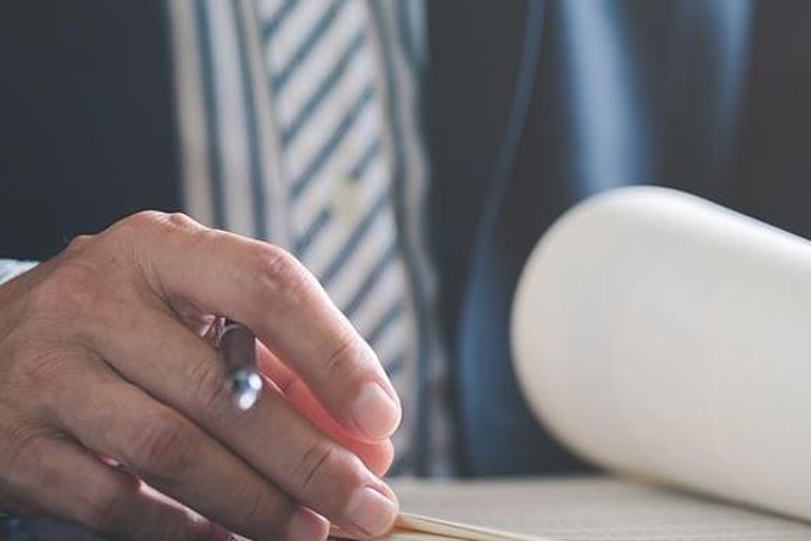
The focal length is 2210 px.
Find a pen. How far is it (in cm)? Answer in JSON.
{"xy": [239, 363], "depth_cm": 70.5}
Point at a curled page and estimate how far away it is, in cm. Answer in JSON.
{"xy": [793, 378], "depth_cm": 75.4}
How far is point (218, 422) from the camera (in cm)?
71.5
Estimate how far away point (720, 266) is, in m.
0.81
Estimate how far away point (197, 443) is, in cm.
71.5
